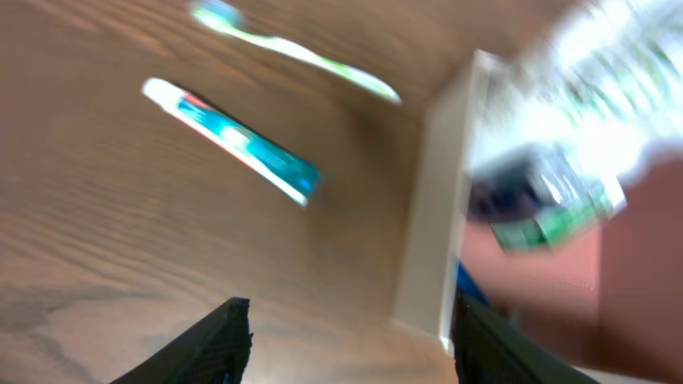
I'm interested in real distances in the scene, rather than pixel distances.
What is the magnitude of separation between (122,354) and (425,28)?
37.6cm

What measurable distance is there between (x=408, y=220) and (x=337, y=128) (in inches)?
3.92

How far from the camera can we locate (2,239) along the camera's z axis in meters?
0.238

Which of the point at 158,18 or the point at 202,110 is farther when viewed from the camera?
the point at 158,18

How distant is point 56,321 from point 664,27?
0.363 meters

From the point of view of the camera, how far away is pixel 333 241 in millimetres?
280

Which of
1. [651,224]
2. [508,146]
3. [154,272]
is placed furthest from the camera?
[651,224]

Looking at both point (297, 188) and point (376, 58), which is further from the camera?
point (376, 58)

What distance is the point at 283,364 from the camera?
0.253 meters

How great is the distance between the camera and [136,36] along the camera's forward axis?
28.7 centimetres

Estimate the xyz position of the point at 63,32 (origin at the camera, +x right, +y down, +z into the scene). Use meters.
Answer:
(-0.228, -0.130, 0.277)

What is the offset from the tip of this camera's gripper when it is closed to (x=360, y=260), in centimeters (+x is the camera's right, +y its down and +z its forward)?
(1.3, 2.1, 18.5)

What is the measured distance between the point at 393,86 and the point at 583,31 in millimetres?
176

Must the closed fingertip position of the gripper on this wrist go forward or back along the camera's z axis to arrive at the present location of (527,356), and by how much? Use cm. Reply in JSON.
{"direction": "back", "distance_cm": 3.3}

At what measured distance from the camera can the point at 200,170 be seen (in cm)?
27.3

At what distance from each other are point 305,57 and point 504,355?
297mm

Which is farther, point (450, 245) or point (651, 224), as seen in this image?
point (651, 224)

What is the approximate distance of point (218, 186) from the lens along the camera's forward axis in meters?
0.273

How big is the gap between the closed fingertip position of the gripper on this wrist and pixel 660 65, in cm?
14.3

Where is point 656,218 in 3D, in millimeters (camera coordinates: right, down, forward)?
(249, 20, 274)

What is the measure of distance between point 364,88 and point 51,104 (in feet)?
0.819

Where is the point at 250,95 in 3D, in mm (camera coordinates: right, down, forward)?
(-81, -83, 294)

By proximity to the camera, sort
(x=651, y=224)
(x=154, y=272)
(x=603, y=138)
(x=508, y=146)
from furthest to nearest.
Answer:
(x=651, y=224), (x=154, y=272), (x=508, y=146), (x=603, y=138)

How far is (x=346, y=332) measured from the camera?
10.48 inches

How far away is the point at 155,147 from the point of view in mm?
270

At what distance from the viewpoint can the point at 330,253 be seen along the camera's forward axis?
277 millimetres

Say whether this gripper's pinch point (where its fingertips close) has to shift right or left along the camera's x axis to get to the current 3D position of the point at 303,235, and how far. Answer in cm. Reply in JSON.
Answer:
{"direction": "left", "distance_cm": 3.2}
